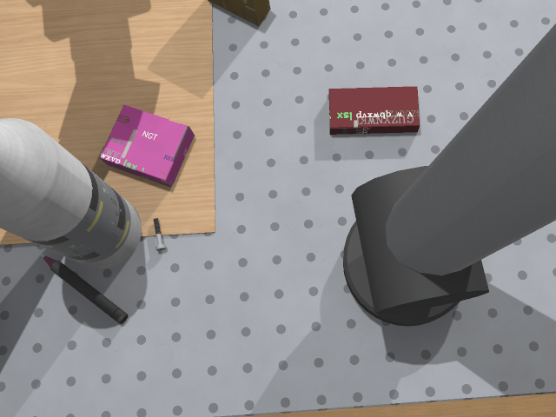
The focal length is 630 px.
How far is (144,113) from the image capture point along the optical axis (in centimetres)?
75.1

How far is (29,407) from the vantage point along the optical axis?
2.320 feet

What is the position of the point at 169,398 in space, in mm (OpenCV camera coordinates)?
(-118, 207, 696)

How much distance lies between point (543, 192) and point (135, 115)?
1.755ft

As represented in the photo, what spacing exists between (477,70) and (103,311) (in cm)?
52.4

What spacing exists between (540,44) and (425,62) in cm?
49.1

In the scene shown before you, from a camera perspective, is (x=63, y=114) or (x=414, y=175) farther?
(x=63, y=114)

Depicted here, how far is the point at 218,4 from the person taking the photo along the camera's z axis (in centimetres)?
80.8

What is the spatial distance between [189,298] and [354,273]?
19.0 cm

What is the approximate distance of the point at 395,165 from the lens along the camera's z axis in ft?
2.429

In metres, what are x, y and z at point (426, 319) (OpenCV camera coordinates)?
(0.156, 0.117, 0.659)

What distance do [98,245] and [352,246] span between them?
26.5 centimetres

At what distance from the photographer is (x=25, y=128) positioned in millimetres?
517

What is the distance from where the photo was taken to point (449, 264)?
1.627 feet

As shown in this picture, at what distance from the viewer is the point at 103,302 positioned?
71.6 centimetres

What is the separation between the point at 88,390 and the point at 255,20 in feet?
1.565

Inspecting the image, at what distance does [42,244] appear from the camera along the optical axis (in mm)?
605

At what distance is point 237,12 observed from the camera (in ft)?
2.616

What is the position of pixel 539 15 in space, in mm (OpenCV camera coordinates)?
(326, -242, 774)
